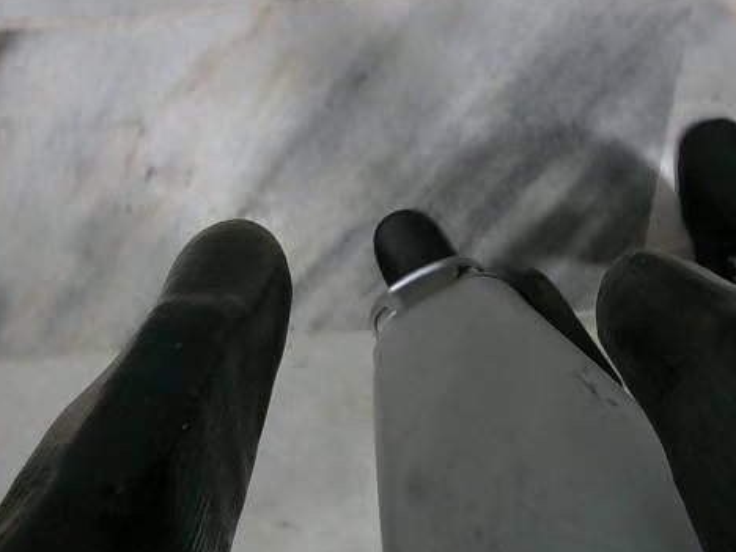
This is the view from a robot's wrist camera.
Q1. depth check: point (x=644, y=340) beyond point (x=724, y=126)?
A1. No.

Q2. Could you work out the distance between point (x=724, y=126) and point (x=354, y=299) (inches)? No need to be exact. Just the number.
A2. 15

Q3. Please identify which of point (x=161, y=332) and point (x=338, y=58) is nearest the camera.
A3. point (x=161, y=332)

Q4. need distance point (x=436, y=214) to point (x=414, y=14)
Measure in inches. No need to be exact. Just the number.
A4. 7

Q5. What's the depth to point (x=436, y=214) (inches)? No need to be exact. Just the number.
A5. 24

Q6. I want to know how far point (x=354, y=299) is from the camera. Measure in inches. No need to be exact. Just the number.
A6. 24

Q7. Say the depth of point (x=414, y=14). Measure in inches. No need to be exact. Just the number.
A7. 22

